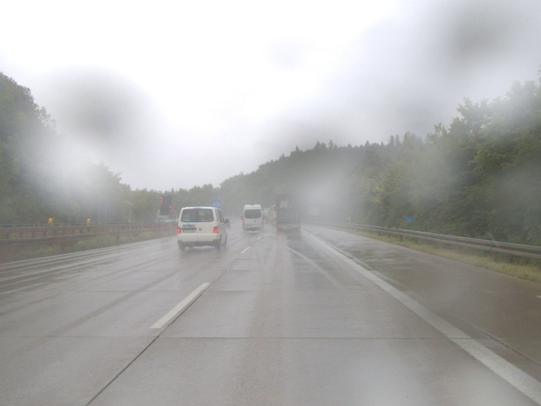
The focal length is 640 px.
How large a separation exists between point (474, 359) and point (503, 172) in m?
26.9

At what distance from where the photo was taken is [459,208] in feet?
129

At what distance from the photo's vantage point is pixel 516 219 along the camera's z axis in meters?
29.5

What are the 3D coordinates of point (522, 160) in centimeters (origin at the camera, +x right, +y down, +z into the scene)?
(1111, -180, 2767)

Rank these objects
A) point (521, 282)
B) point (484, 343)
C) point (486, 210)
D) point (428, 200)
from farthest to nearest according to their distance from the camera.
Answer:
point (428, 200), point (486, 210), point (521, 282), point (484, 343)

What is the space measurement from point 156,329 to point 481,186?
30738mm

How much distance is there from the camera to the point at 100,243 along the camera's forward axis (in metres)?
35.9

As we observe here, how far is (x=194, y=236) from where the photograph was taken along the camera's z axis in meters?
27.3

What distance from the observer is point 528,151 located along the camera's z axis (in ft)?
89.4

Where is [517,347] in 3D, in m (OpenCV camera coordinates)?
(2.97, 1.66, 7.54)

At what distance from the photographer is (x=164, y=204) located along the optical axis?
67.7m

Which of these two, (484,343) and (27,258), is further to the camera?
(27,258)

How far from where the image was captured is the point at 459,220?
37.3 metres

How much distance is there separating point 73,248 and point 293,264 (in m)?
37.1

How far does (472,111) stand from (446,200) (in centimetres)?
524

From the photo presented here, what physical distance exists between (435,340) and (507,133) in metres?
24.0

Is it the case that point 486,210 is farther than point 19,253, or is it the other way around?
point 486,210

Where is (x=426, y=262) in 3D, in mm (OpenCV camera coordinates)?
(8732, 3198, 35472)

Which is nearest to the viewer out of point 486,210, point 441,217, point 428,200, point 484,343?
point 484,343

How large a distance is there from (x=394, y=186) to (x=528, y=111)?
35787 millimetres

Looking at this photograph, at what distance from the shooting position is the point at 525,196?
29940mm

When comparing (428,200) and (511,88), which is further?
(428,200)

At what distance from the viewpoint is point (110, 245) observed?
37.5 meters
